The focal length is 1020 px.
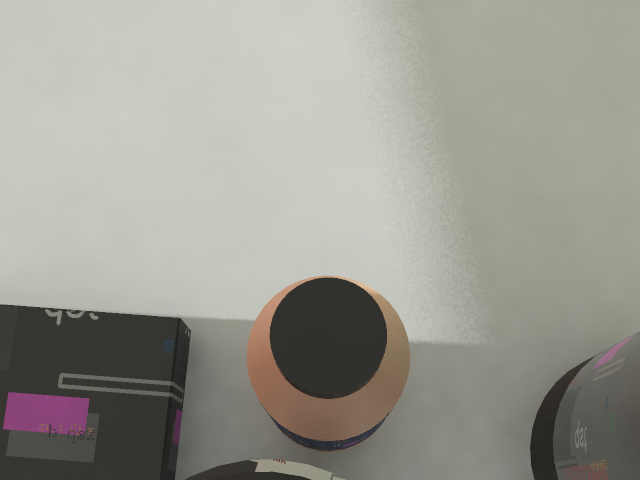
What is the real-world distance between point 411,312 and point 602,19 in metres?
0.146

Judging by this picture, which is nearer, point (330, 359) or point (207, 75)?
point (330, 359)

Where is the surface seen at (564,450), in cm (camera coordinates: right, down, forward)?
(7.7, 6.6, 32.2)

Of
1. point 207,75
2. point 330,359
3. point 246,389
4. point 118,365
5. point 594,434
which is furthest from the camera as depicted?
point 207,75

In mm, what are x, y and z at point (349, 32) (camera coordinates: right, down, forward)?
(12, -85, 419)

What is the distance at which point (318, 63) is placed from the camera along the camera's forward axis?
415mm

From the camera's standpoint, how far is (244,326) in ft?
1.277

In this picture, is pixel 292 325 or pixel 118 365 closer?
pixel 292 325

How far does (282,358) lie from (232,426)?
12.9 cm

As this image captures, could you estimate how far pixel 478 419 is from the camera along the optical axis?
1.246ft

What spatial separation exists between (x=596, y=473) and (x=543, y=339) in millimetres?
104

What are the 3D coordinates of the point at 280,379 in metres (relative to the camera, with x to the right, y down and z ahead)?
(-0.011, 0.038, 0.278)

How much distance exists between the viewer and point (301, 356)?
26.0 cm

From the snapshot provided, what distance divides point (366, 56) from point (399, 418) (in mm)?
146

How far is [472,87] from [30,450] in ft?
0.713

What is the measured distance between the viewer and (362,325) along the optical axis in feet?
0.858

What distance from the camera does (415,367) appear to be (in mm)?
385

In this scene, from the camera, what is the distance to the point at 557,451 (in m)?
0.332

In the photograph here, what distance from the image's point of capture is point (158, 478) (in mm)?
346

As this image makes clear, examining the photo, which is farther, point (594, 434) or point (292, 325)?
point (594, 434)

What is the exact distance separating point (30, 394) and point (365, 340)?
14.7cm

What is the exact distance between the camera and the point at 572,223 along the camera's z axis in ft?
1.306

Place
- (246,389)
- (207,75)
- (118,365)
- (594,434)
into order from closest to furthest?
(594,434) → (118,365) → (246,389) → (207,75)
